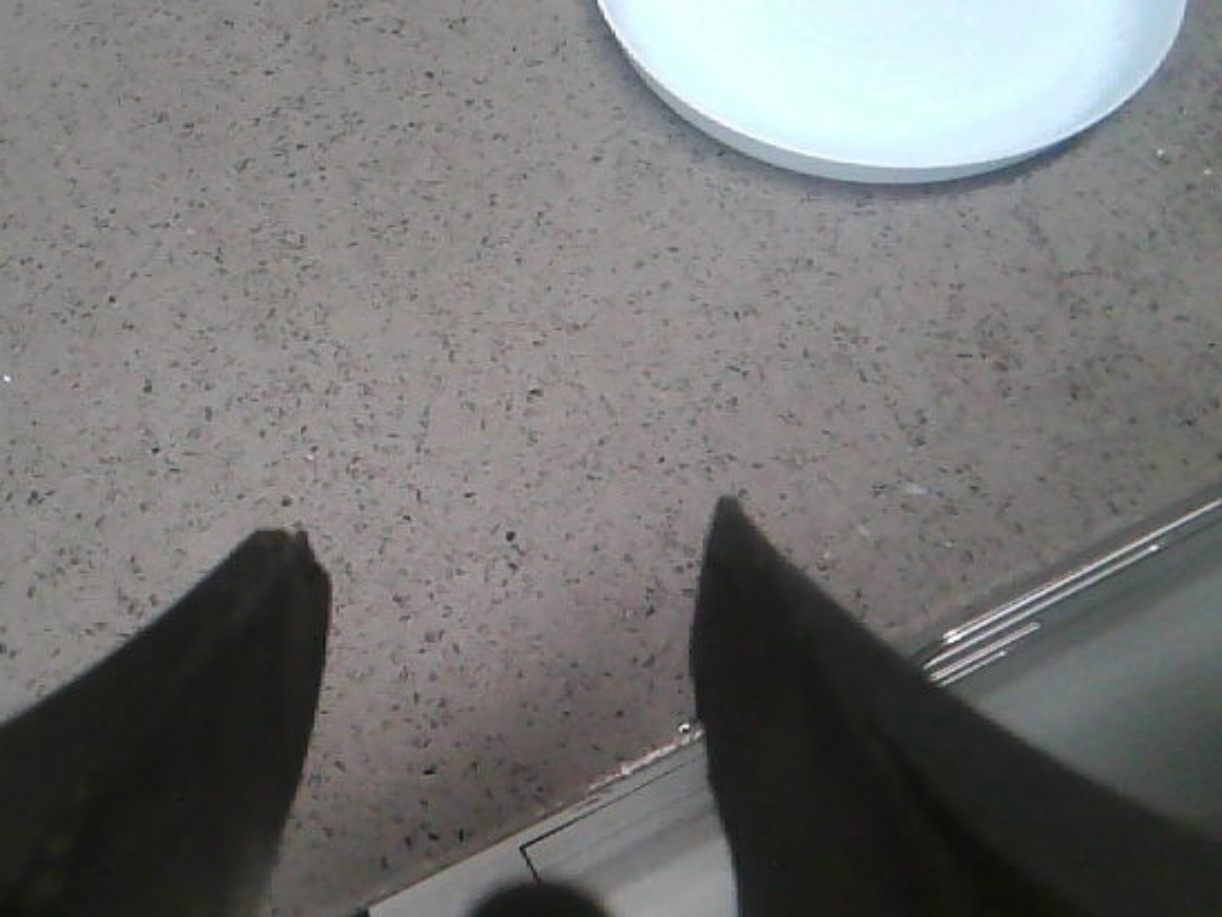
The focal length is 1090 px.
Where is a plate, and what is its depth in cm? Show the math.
Pixel: (857, 27)
Edge pixels: (612, 27), (1178, 27)
Span in pixels = 1178 - 612 = 566 px
Real span ≈ 16.5 cm
Distance from the camera = focal length × real span / span in pixels = 1090 × 16.5 / 566 = 31.8 cm
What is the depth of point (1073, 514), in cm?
27.5
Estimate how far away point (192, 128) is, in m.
0.349
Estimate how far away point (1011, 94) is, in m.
0.332
